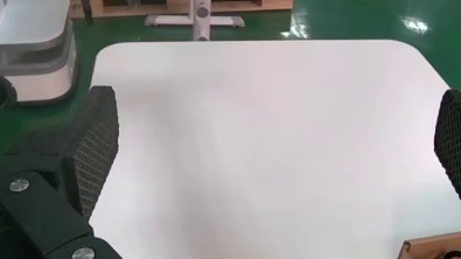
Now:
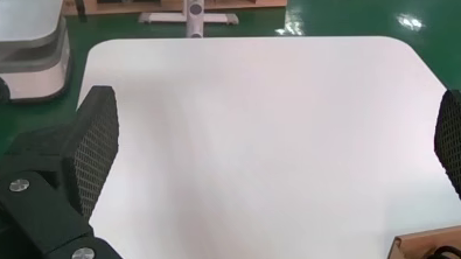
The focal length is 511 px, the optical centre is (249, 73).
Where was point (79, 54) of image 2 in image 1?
[86, 57]
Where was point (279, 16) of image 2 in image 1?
[285, 19]
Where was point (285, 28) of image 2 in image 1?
[290, 31]
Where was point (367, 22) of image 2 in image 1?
[372, 25]
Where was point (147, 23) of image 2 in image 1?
[153, 26]
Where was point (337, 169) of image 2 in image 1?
[345, 173]
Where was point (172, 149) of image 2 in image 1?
[179, 153]
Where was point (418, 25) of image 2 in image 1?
[424, 27]
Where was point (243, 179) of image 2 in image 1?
[251, 182]
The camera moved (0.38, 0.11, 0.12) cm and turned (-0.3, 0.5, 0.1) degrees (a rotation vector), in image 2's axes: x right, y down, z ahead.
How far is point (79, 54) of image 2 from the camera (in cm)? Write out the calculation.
Match in image 1: (86, 57)
Lens distortion: small
With the camera's turn undone = (86, 57) rotated by (0.3, -0.5, -0.1) degrees = (81, 55)
Shift in x = 81 - 79 = 2 px, too small to triangulate
Estimated depth ≈ 209.4 cm
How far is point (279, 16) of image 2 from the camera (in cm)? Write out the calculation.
Match in image 1: (285, 19)
Lens distortion: small
With the camera's turn undone = (285, 19) rotated by (0.3, -0.5, -0.1) degrees = (280, 16)
Shift in x = 280 - 279 = 1 px, too small to triangulate
Estimated depth ≈ 249.3 cm
